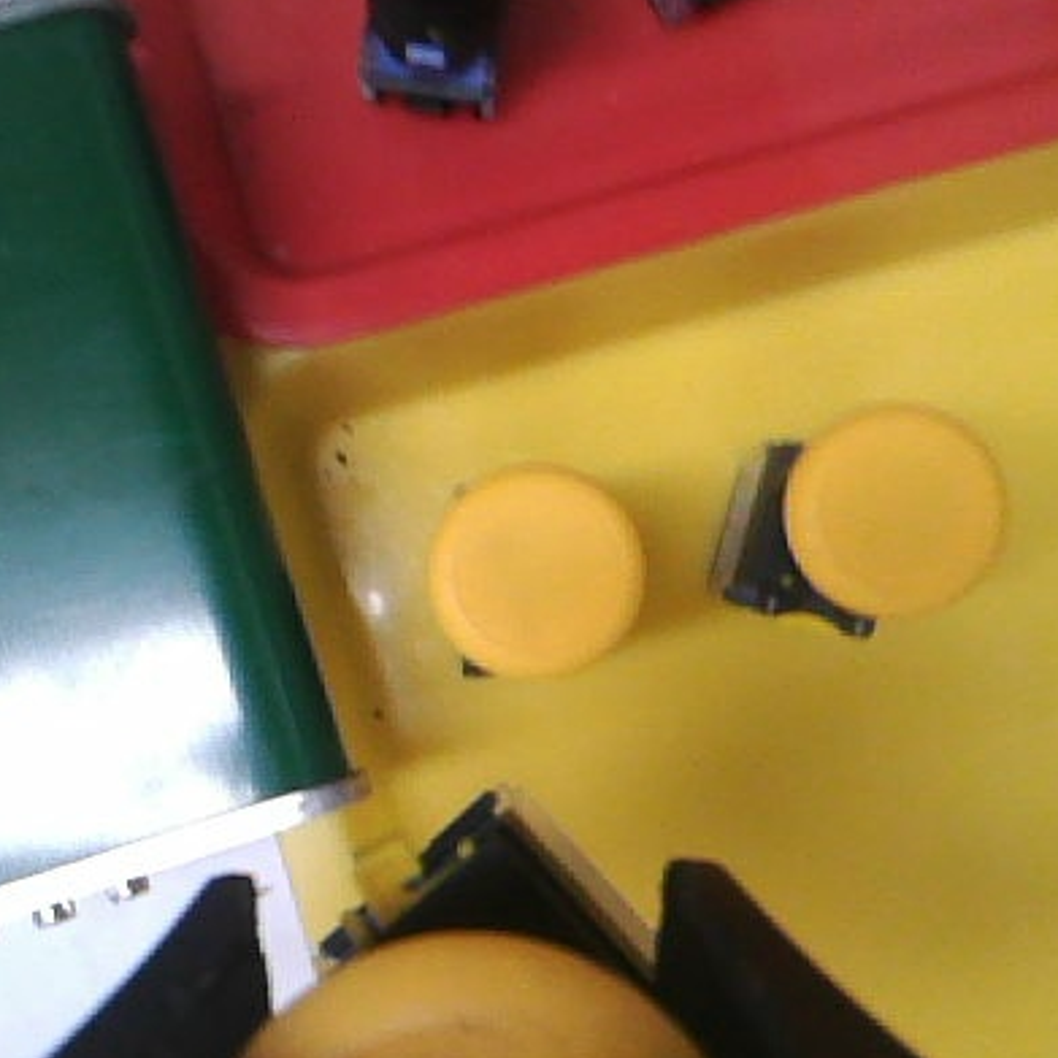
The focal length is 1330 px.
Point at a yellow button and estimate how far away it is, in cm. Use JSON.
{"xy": [534, 558], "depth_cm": 22.6}
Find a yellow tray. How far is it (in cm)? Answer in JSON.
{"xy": [1035, 815], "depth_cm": 30.1}
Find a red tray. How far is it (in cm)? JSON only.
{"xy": [347, 220], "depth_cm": 30.3}
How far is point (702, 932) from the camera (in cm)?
9.9
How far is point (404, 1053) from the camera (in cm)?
8.9
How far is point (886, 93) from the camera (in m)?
0.307
